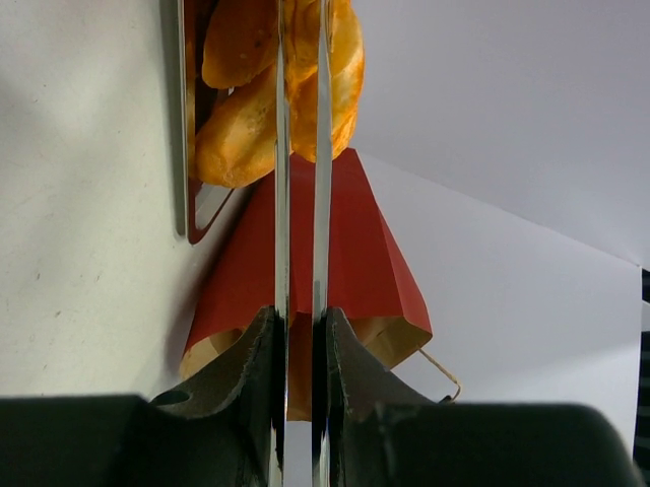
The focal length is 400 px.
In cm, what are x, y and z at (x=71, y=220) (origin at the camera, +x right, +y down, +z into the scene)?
(-11.2, -1.1, 17.0)

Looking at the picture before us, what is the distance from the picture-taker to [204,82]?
241 millimetres

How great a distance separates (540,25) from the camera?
0.520 m

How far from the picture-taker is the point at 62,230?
16.6 centimetres

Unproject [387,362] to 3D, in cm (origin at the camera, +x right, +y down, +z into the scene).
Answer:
(7.5, 15.6, 53.2)

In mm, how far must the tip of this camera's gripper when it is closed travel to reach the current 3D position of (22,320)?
123

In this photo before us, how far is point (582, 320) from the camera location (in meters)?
0.935

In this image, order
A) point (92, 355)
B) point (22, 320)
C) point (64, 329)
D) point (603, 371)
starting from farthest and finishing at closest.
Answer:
1. point (603, 371)
2. point (92, 355)
3. point (64, 329)
4. point (22, 320)

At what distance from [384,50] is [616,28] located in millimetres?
316

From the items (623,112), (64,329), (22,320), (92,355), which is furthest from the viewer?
(623,112)

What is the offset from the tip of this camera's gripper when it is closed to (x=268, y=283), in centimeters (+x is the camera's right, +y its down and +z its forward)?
(-5.3, 1.2, 24.1)

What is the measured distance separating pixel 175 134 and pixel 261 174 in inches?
2.53

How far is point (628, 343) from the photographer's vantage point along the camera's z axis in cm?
93.4

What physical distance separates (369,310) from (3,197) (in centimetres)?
31.1

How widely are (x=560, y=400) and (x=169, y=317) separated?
2.894ft

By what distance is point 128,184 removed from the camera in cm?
20.4

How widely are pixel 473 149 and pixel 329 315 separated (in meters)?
0.773

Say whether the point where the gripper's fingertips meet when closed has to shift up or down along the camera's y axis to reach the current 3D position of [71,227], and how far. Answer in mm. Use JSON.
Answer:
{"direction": "up", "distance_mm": 33}

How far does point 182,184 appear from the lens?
10.84 inches

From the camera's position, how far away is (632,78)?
54.8cm

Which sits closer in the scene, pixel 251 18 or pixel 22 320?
pixel 22 320

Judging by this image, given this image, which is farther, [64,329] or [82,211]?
[64,329]

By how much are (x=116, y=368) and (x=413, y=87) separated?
0.636 metres

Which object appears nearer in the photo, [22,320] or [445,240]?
[22,320]

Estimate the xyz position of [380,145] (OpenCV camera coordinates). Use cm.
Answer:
(11.3, -23.3, 91.2)

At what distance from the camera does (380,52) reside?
2.147 feet

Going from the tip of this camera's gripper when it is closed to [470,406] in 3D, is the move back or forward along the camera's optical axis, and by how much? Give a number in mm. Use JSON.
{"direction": "back", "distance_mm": 115}
